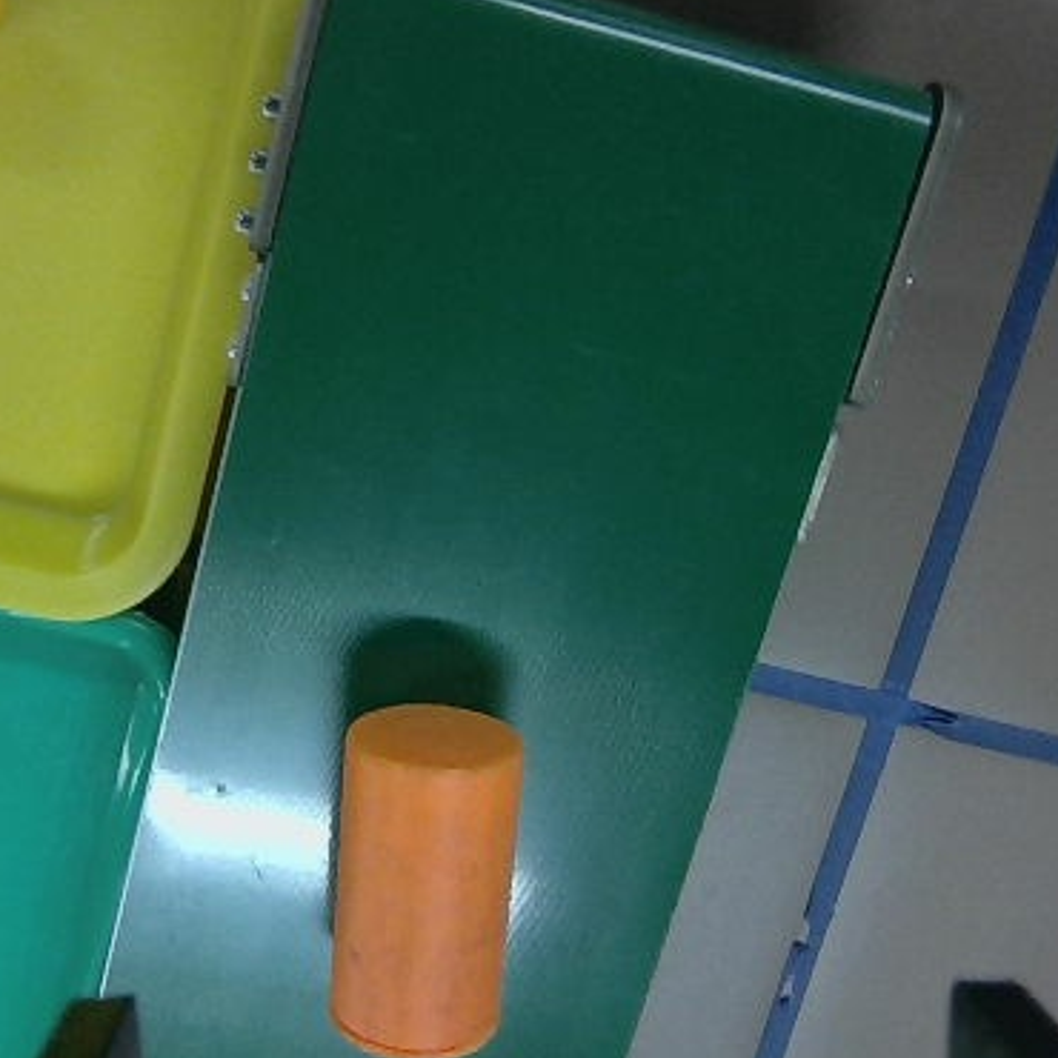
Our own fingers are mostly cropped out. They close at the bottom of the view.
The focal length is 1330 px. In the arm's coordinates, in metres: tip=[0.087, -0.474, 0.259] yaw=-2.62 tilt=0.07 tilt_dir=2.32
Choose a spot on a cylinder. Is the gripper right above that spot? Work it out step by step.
Cylinder: pixel (427, 824)
Spot straight below the gripper: (472, 629)
Gap right in the picture ≈ -0.013 m
Gap up in the picture ≈ -0.042 m
Picture right, in the arm's axes = (cos(yaw), sin(yaw)) = (cos(-2.62), sin(-2.62)) = (-0.867, -0.498)
Picture up, in the arm's axes = (-sin(yaw), cos(yaw)) = (0.498, -0.867)
Move = gap right × picture right + gap up × picture up = -0.013 × (-0.867, -0.498) + (-0.042) × (0.498, -0.867) = (-0.010, 0.043) m
New position = tip + move = (0.087, -0.474) + (-0.010, 0.043) = (0.077, -0.431) m
Length of the move = √((-0.010)² + 0.043²) = 0.044 m
Lined up (within 0.02 m)? 0.044 ≥ 0.02, so no
